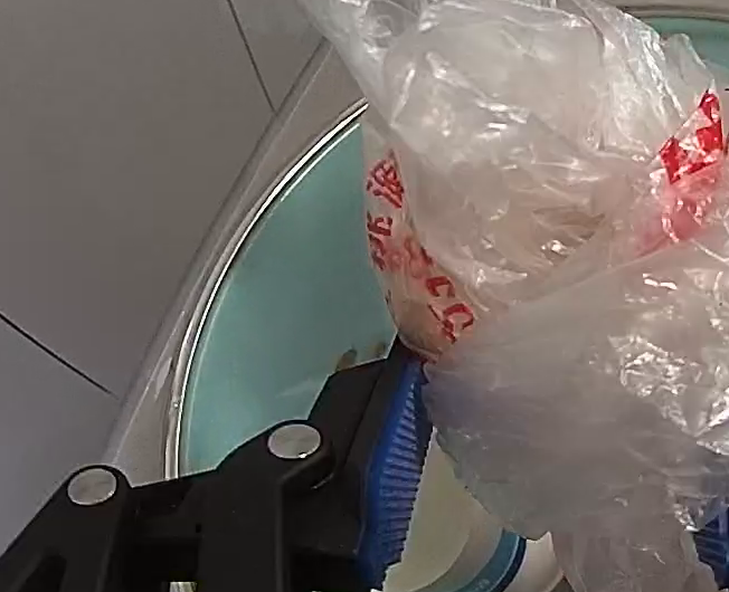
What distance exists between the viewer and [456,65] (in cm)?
8.1

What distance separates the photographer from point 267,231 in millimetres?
162

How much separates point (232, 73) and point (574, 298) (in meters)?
0.72

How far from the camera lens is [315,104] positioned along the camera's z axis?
0.89 metres

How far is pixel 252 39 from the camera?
74.7 cm

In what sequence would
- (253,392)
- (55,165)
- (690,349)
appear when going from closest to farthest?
(690,349)
(253,392)
(55,165)

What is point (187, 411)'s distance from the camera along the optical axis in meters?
0.14

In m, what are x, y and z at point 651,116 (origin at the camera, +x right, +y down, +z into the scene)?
(0.035, -0.022, 0.077)

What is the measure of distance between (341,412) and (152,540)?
0.03m

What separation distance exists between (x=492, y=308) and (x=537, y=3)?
4.1cm

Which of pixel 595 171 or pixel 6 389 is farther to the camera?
pixel 6 389

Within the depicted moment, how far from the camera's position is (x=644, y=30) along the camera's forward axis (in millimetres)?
82

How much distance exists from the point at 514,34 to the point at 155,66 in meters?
0.60

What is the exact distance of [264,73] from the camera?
80.0 cm

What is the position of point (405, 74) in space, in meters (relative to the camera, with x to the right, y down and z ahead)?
(0.005, -0.027, 0.082)

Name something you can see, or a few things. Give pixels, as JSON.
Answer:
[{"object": "clear plastic bag", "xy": [602, 257]}]

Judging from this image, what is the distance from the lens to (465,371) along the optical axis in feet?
0.29

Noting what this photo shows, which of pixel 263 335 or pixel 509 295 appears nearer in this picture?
pixel 509 295
